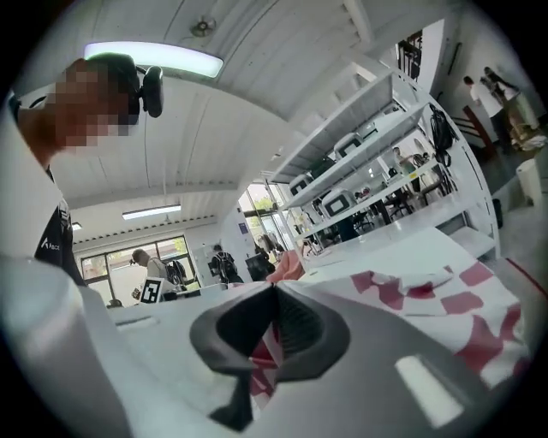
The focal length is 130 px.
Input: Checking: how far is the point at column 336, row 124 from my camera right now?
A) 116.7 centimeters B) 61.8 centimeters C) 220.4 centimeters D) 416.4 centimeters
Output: A
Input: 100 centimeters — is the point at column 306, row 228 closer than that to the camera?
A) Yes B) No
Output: B
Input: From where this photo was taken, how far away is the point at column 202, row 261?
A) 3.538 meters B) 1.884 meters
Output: A
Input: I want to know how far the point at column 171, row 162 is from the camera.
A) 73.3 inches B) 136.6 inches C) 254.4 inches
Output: A
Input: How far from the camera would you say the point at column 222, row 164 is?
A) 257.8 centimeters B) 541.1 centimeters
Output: A
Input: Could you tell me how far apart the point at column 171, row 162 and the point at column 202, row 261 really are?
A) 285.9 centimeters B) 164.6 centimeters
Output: A
